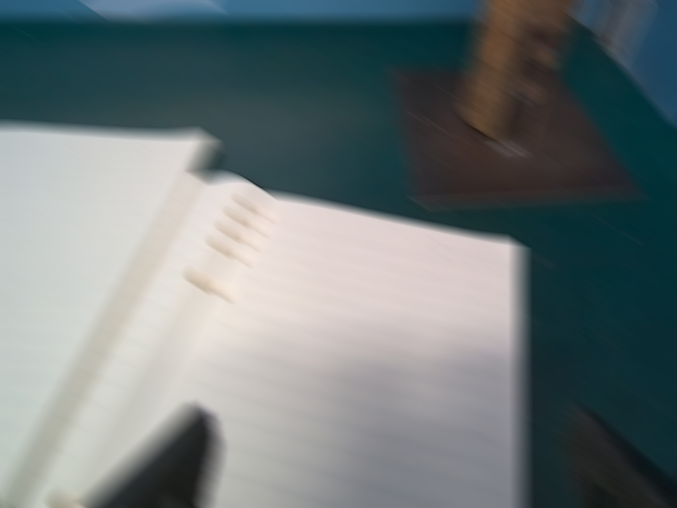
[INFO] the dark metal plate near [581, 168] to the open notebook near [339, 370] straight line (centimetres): 21.0
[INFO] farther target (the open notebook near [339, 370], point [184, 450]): open notebook near [339, 370]
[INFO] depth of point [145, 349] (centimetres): 19.4
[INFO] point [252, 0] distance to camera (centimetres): 39.3
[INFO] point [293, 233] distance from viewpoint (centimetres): 23.2
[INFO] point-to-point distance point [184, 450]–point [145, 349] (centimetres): 11.3
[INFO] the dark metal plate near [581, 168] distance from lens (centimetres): 25.4
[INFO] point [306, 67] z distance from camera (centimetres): 34.7
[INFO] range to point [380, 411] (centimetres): 17.2
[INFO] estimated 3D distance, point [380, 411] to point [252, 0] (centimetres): 38.8
